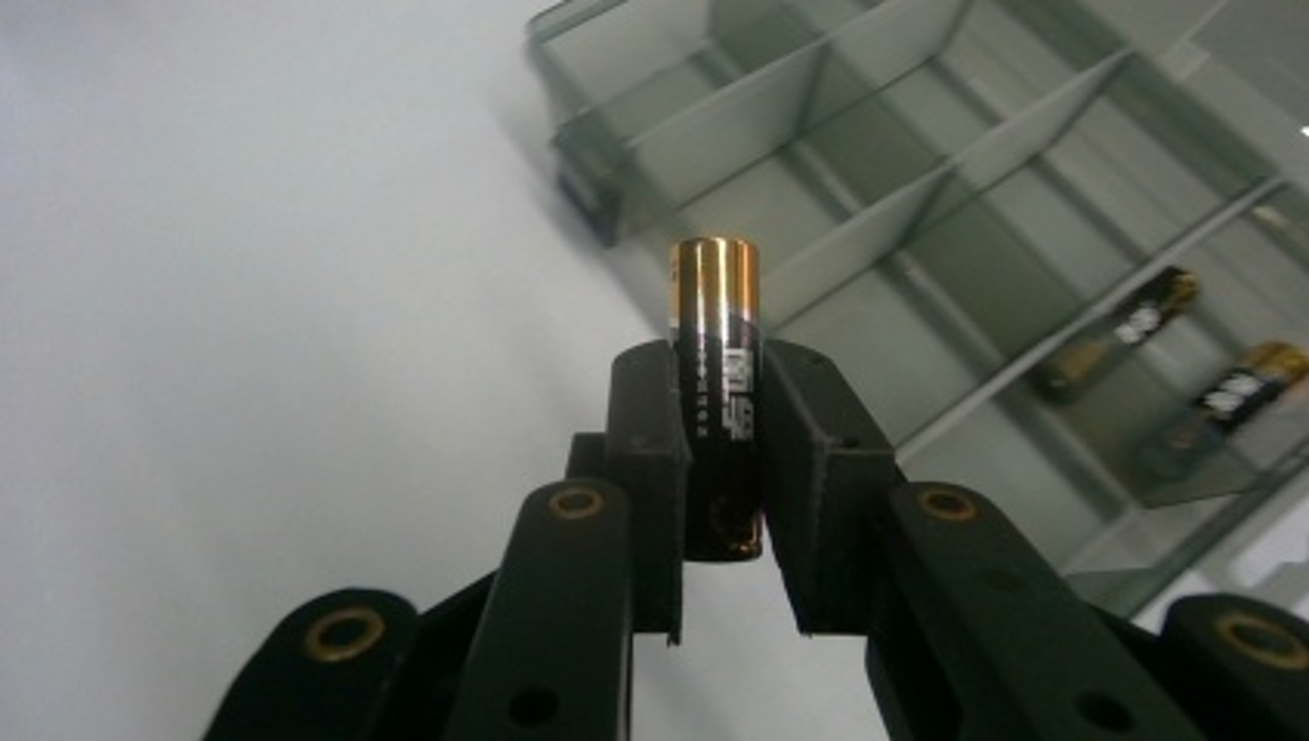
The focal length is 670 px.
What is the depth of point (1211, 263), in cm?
19.9
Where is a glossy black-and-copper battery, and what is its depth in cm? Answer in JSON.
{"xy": [714, 263], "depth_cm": 9.3}
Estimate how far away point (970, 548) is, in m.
0.063
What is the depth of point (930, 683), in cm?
6.0
